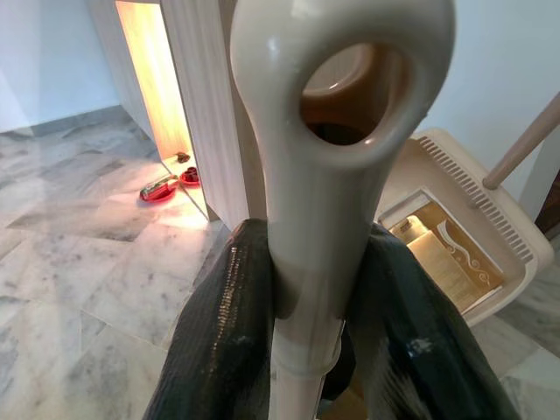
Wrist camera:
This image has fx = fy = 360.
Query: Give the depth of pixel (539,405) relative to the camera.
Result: about 79.6 centimetres
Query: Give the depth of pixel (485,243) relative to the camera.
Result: about 49.4 centimetres
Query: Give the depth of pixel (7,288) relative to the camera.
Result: about 117.8 centimetres
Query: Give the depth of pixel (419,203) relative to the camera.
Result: about 55.1 centimetres
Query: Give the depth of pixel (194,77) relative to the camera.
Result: about 94.6 centimetres
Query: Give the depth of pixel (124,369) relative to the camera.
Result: about 90.6 centimetres
